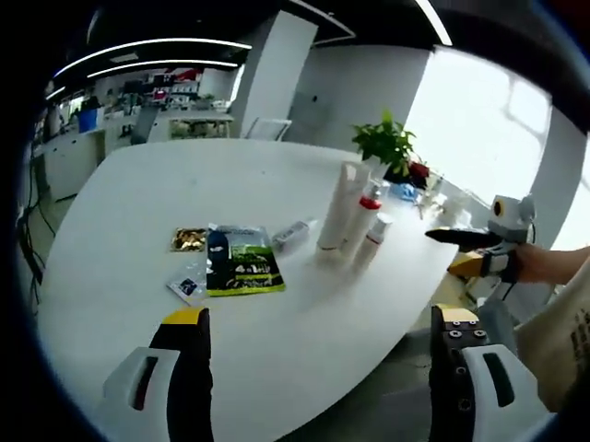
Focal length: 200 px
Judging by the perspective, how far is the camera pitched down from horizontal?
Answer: 32 degrees
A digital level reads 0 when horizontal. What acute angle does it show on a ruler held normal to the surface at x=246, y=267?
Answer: 89 degrees
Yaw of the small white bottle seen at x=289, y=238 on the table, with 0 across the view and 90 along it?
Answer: 56 degrees
